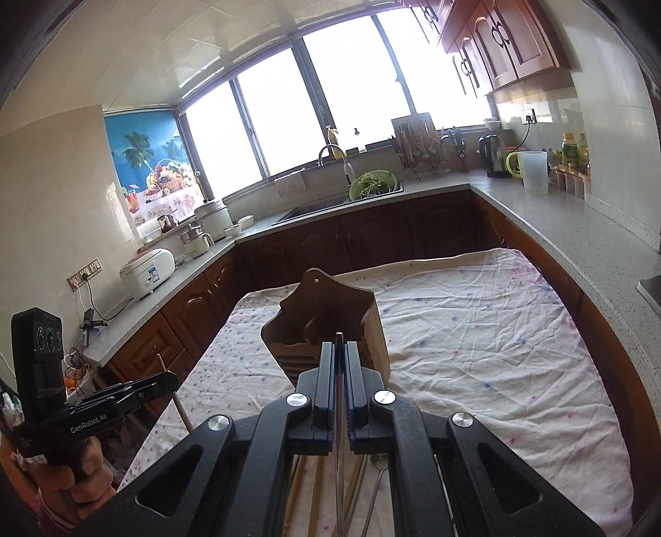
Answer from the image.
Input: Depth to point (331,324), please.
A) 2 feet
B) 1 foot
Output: B) 1 foot
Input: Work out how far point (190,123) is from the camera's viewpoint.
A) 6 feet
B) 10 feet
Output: A) 6 feet
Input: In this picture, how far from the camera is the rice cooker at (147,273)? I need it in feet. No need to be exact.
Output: 4 feet
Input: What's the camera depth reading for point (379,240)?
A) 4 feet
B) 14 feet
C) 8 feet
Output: A) 4 feet
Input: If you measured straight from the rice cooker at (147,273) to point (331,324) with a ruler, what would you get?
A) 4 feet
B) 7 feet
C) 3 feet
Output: A) 4 feet
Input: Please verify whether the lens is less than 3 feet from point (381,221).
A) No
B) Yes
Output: A) No
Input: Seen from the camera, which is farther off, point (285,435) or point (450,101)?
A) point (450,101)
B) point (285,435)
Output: A) point (450,101)
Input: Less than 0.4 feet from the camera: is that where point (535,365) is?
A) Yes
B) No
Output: B) No
